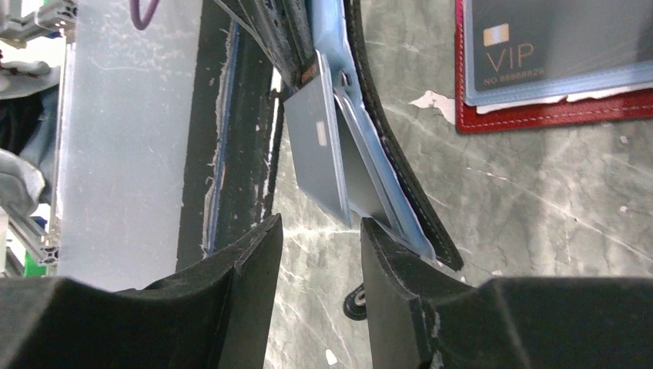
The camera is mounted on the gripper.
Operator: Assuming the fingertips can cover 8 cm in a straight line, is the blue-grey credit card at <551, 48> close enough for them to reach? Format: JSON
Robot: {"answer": false}
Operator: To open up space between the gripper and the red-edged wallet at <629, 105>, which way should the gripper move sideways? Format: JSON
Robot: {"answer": "left"}
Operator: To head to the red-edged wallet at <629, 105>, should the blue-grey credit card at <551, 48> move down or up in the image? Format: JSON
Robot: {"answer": "down"}
